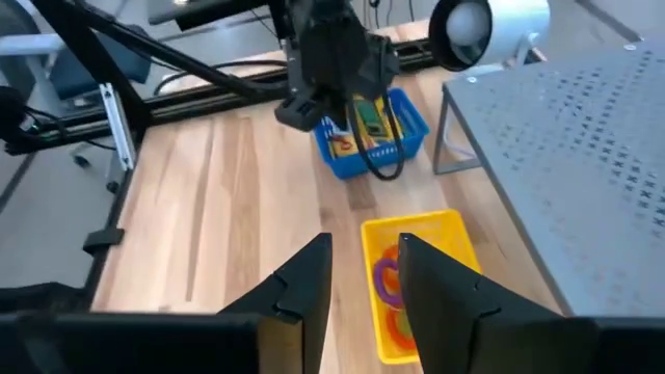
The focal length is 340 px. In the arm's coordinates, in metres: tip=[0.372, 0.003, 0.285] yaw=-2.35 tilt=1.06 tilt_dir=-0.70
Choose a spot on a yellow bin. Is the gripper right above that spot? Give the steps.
Yellow bin: pixel (437, 226)
Spot straight below the gripper: below the image
Gap right in the image ≈ 0.075 m
Gap up in the image ≈ 0.164 m
Image right, in the arm's axes = (cos(yaw), sin(yaw)) = (cos(-2.35), sin(-2.35)) = (-0.703, -0.711)
Image up, in the arm's axes = (-sin(yaw), cos(yaw)) = (0.711, -0.703)
Move = gap right × image right + gap up × image up = 0.075 × (-0.703, -0.711) + 0.164 × (0.711, -0.703) = (0.064, -0.169) m
New position = tip + move = (0.372, 0.003) + (0.064, -0.169) = (0.436, -0.166) m
Distance to move = √(0.064² + (-0.169)²) = 0.181 m
Lined up (within 0.02 m)? 0.181 ≥ 0.02, so no
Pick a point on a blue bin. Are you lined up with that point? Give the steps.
Blue bin: pixel (347, 165)
Spot straight below the gripper: below the image
Gap right in the image ≈ -0.029 m
Gap up in the image ≈ 0.280 m
Image right, in the arm's axes = (cos(yaw), sin(yaw)) = (cos(-2.35), sin(-2.35)) = (-0.703, -0.711)
Image up, in the arm's axes = (-sin(yaw), cos(yaw)) = (0.711, -0.703)
Move = gap right × image right + gap up × image up = -0.029 × (-0.703, -0.711) + 0.280 × (0.711, -0.703) = (0.219, -0.176) m
New position = tip + move = (0.372, 0.003) + (0.219, -0.176) = (0.591, -0.173) m
Distance to move = √(0.219² + (-0.176)²) = 0.281 m
Lined up (within 0.02 m)? 0.281 ≥ 0.02, so no
